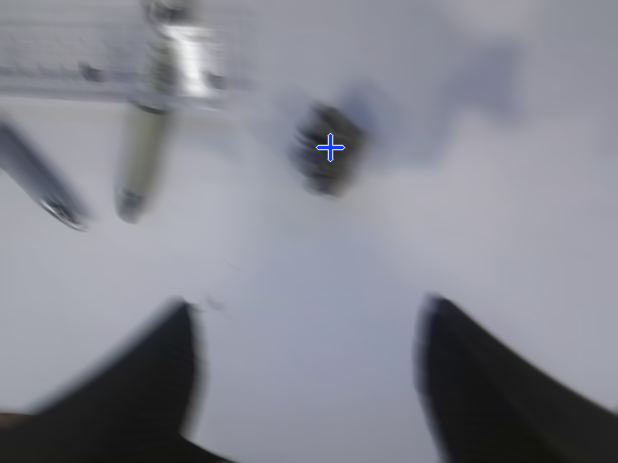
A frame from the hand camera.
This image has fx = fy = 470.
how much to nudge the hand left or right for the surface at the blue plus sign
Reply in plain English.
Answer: Looks like 0.4 inches to the right.
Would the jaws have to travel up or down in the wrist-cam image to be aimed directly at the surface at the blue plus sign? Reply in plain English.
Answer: Camera frame says up.
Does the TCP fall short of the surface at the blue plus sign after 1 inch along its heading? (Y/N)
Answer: Y
